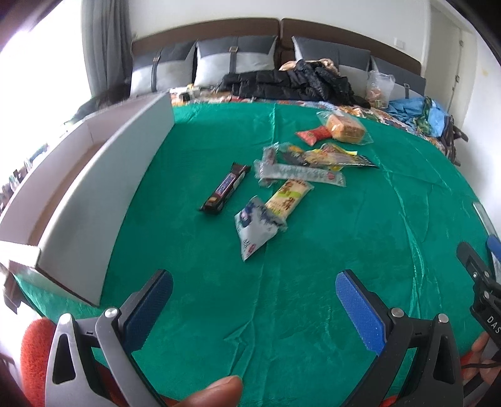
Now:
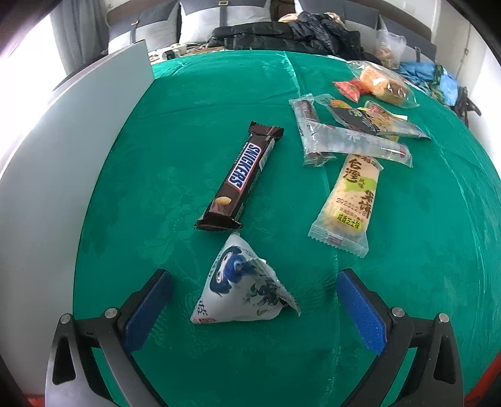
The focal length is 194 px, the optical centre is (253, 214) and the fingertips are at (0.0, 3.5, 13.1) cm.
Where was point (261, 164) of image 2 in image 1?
[235, 185]
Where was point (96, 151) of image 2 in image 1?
[138, 170]
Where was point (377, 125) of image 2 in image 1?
[308, 161]
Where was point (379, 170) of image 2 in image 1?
[309, 188]
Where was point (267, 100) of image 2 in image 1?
[249, 147]
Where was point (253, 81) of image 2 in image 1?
[243, 132]
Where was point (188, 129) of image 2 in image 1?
[197, 164]
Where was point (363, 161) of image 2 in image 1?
[295, 182]
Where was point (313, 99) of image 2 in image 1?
[278, 146]
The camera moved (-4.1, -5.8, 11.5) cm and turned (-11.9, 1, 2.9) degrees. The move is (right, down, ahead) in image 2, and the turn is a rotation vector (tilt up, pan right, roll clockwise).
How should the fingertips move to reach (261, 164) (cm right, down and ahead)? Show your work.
Match in image 1: (235, 185)
Lens distortion: small
With the camera's turn undone = (235, 185) rotated by (11.9, -1, -2.9) degrees = (228, 143)
Parallax in x = 228 − 261 = -33 px
Pixels from centre = 228 − 253 = -25 px
Depth = (focal length × move right − pixels from centre × move ahead) ÷ parallax = (194 × (-4.1) − (-25) × 11.5) ÷ (-33) = (-795.4 − (-287.5)) ÷ (-33) = -507.9 ÷ (-33) = 15.4 cm
Right of the camera = (x − centre x) × depth ÷ focal length = (261 − 253) × 15.4 ÷ 194 = 0.6 cm
Down from the camera = (y − centre y) × depth ÷ focal length = (164 − 214) × 15.4 ÷ 194 = -4.0 cm
Offset = (right, down, depth) − fingertips = (0.6, -4.0, 15.4) − (0.0, 3.5, 13.1) = (0.6, -7.5, 2.3) cm
Between the fingers? no
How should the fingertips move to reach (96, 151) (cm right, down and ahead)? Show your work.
Match in image 1: (138, 170)
Lens distortion: too large to triangulate
Estimated depth ≈ 14.9 cm
Right of the camera ≈ -17.0 cm
Down from the camera ≈ -6.9 cm
Offset = (right, down, depth) − fingertips = (-17.0, -6.9, 14.9) − (0.0, 3.5, 13.1) = (-17.0, -10.4, 1.8) cm
Between the fingers? no
